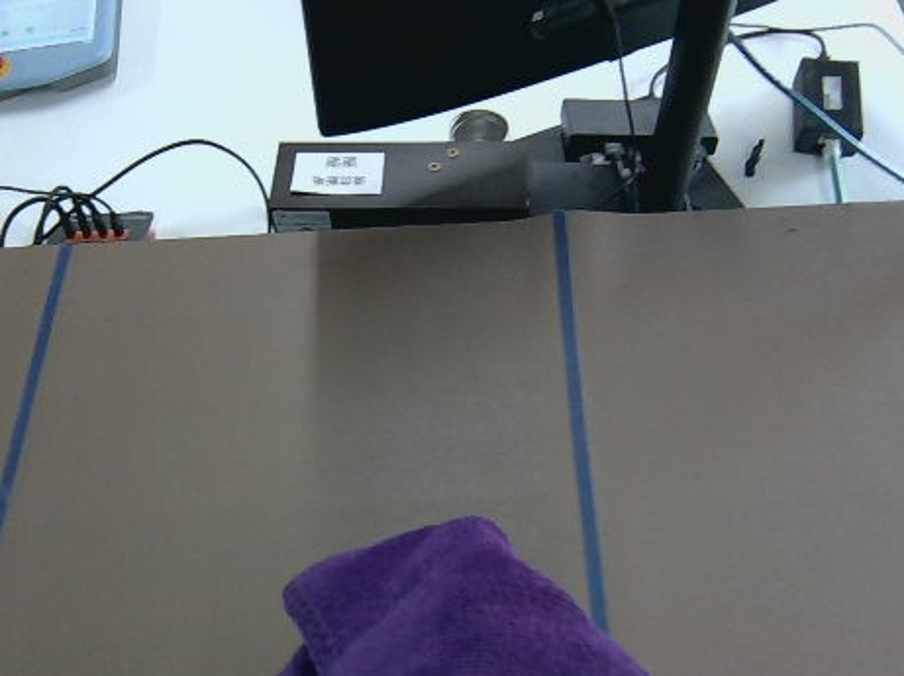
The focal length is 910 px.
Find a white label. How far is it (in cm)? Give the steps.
Location: (322, 175)
Edge pixels: (293, 174), (383, 174)
Span in the image = 383 − 293 = 90 px
Real span ≈ 8.3 cm
Distance = focal length × real span ÷ span in the image = 910 × 8.3 ÷ 90 = 83.9 cm
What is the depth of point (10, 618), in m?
0.591
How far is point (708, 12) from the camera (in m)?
0.646
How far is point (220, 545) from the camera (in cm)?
60.8
